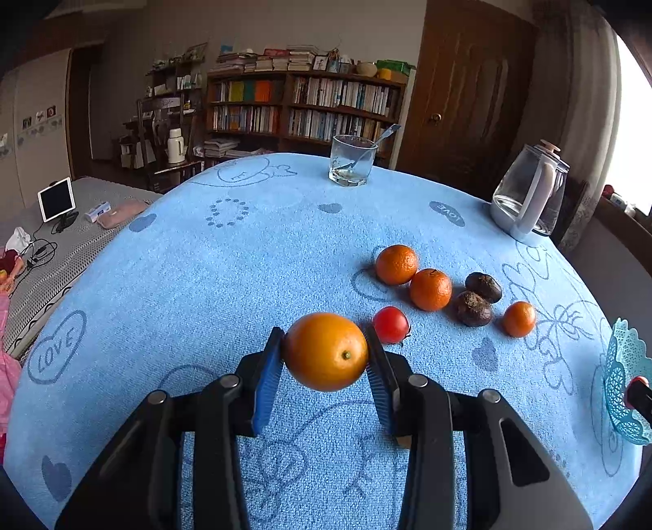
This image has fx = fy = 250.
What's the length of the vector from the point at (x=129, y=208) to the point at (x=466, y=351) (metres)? Close to 1.313 metres.
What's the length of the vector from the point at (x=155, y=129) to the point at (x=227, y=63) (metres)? Close to 0.784 metres.
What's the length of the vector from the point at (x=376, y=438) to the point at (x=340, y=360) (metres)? Close to 0.075 metres.
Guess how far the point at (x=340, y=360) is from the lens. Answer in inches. The depth is 3.7 inches.
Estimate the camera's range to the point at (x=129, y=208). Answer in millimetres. 898 millimetres or so.
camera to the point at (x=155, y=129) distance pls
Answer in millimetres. Roughly 1398 millimetres.
